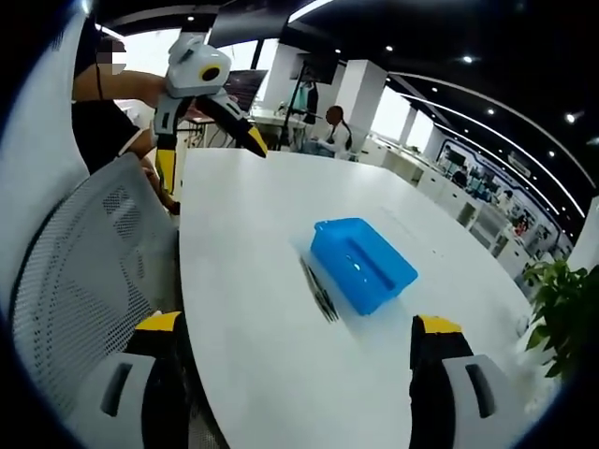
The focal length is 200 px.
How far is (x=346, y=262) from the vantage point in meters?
0.28

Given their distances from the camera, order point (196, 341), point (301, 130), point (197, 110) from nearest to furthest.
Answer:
point (196, 341), point (197, 110), point (301, 130)

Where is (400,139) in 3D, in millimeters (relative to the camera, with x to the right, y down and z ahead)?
(2993, -2694, 5019)

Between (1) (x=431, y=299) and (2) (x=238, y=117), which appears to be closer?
(2) (x=238, y=117)

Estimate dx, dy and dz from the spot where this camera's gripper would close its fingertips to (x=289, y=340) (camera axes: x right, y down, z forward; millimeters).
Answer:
(-18, 70, 82)

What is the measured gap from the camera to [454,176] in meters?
3.76

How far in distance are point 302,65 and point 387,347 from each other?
220.1 centimetres

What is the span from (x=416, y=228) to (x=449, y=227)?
31.1cm

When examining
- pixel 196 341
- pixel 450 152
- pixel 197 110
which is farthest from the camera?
pixel 450 152

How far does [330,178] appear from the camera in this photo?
2.281 feet

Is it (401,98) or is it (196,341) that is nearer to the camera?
(196,341)

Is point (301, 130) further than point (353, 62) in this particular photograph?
No

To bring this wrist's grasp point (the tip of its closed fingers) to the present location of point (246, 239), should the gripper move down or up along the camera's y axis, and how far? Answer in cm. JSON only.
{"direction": "up", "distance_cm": 4.3}

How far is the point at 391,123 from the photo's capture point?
457.6 centimetres

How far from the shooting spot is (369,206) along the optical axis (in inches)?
23.03

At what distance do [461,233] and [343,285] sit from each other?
81.2cm

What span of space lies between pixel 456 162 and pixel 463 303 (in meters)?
5.20

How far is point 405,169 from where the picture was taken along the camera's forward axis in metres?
3.05

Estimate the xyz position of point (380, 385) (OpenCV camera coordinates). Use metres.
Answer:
(0.098, 0.194, 0.172)

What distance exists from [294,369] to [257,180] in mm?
469

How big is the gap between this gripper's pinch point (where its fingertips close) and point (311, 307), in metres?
0.14

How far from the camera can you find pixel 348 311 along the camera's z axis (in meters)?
0.26

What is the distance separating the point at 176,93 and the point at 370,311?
379 mm

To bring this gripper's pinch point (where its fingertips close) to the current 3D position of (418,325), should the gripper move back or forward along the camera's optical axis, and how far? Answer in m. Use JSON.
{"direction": "back", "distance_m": 0.037}

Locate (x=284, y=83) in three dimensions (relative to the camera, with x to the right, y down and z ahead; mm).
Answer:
(-352, -2985, 3264)

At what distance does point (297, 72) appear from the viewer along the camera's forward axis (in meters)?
1.58

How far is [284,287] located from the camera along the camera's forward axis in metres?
0.27
